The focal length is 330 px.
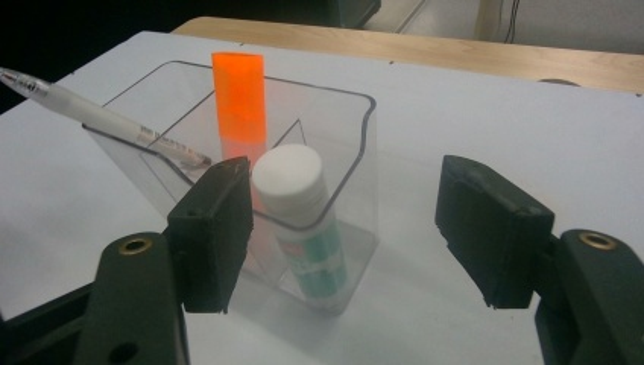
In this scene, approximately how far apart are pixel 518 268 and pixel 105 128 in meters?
0.17

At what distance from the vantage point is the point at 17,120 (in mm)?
374

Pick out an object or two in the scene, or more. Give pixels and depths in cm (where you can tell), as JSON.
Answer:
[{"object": "organizer", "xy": [357, 152]}, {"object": "glue stick", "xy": [299, 221], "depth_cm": 12.1}, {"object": "marker", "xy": [237, 99], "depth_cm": 14.7}]

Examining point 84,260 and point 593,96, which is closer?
point 84,260

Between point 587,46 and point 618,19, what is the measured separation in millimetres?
314

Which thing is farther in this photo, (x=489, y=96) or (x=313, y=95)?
(x=489, y=96)

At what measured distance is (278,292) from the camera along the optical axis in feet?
0.63

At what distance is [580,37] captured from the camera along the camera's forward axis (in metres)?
1.51

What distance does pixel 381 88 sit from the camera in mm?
313

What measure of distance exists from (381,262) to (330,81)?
207 mm

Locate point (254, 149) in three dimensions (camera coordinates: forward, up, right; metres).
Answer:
(0.160, 0.016, -0.032)

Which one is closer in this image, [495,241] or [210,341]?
[495,241]

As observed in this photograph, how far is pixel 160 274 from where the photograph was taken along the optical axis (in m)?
0.06

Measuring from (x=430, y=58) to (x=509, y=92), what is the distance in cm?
11.6

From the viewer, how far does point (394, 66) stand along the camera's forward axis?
0.34 metres

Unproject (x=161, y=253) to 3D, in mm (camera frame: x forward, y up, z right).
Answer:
(66, -14, -32)

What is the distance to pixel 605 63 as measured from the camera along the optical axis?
0.32 meters

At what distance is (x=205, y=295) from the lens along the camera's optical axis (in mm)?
74
